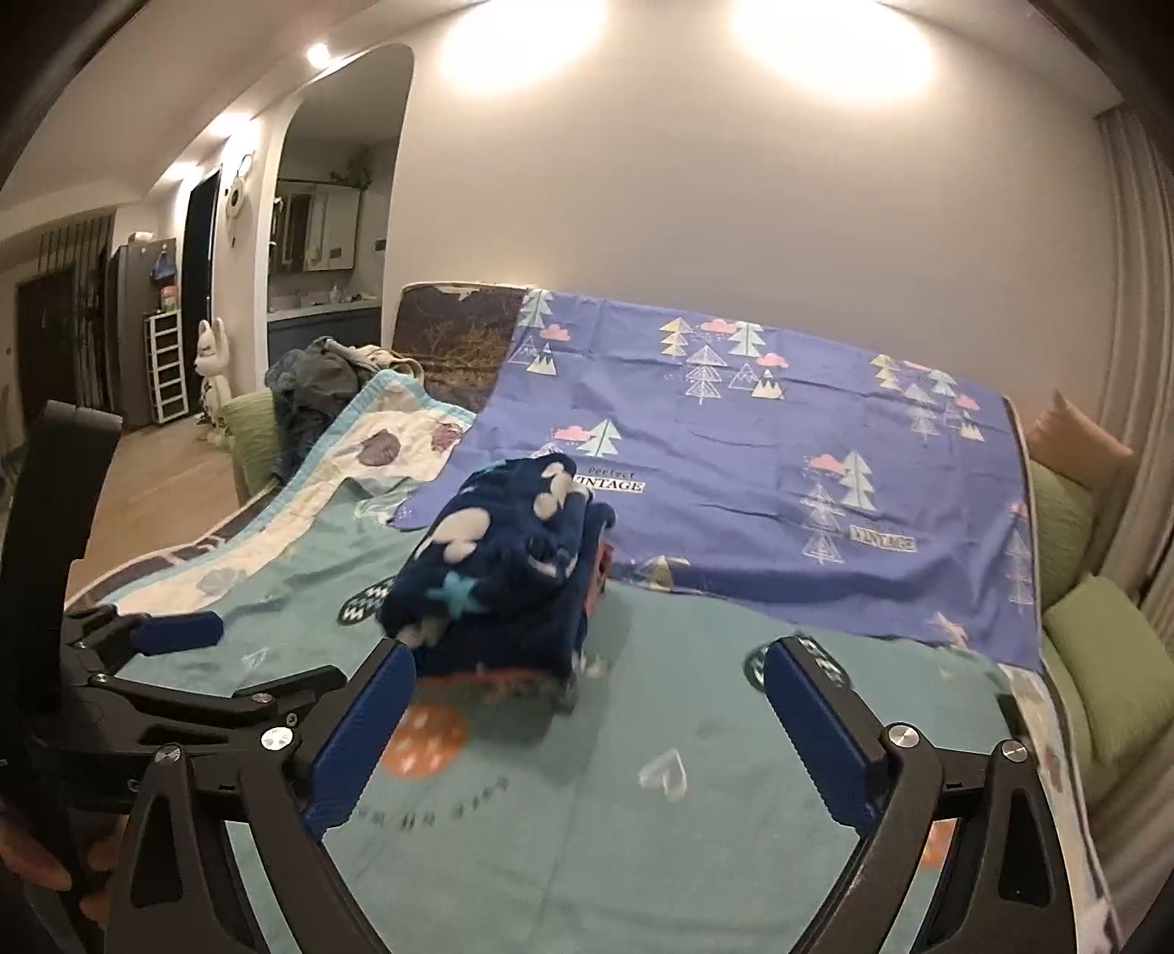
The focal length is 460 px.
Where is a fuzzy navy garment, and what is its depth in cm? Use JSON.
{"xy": [491, 591], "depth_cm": 39.2}
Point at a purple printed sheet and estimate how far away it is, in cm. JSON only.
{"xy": [800, 478], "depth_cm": 87.4}
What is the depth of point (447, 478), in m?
0.966
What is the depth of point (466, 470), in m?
1.002
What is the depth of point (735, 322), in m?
1.125
